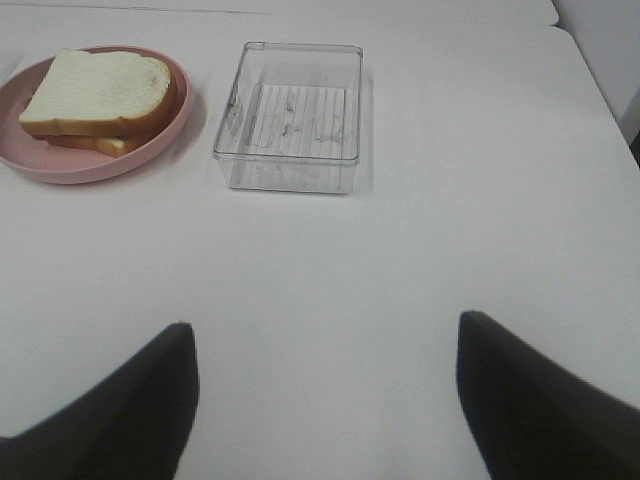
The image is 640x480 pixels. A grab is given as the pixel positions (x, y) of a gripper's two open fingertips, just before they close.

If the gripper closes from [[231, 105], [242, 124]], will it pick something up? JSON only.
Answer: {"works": false, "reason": "finger_hits_object"}

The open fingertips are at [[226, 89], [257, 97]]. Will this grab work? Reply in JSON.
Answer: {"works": true}

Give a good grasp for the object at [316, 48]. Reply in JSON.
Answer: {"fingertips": [[220, 112], [252, 116]]}

